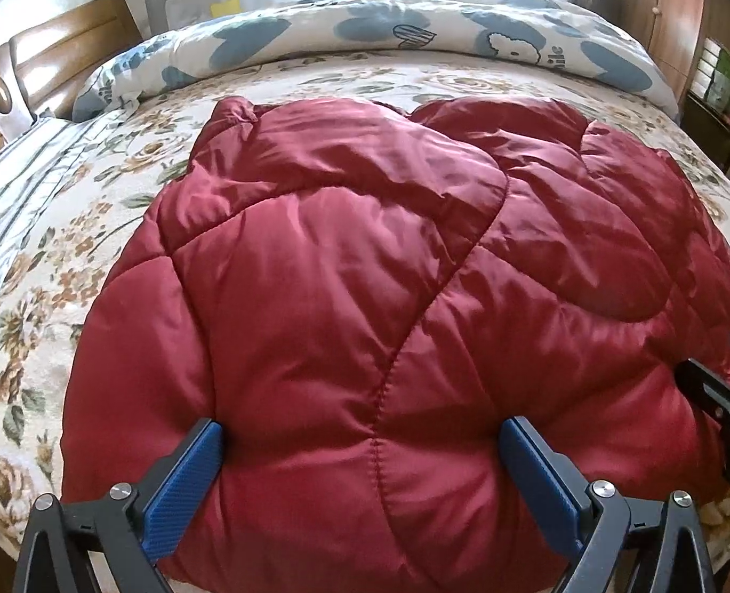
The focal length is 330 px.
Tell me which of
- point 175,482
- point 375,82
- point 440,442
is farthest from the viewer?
point 375,82

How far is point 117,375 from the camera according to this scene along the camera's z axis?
11.0 cm

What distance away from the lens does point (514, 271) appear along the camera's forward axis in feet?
0.405

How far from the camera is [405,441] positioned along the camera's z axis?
102mm

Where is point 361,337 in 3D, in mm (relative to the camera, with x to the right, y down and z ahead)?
(-1, 14, 113)

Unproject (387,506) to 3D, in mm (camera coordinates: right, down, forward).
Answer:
(7, 65, 89)

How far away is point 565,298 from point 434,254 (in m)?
0.058

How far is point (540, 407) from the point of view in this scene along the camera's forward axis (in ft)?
0.351

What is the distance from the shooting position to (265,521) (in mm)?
86

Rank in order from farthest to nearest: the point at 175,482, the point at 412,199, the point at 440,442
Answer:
the point at 412,199, the point at 440,442, the point at 175,482

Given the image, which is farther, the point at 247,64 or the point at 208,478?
the point at 247,64

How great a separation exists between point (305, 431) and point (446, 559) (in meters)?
0.063

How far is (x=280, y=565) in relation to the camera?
0.079 meters

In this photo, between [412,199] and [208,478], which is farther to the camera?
[412,199]

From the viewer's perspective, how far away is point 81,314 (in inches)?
10.23

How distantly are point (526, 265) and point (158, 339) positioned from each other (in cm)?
15.3

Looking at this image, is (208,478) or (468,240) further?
(468,240)

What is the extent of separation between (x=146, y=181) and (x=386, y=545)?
0.526m

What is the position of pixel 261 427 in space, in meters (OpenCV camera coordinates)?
(-0.035, 0.044, 0.103)

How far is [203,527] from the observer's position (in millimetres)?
84

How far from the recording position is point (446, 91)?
52.7 centimetres

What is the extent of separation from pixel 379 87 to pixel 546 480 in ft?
2.132

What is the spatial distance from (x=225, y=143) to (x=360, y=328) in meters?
0.154
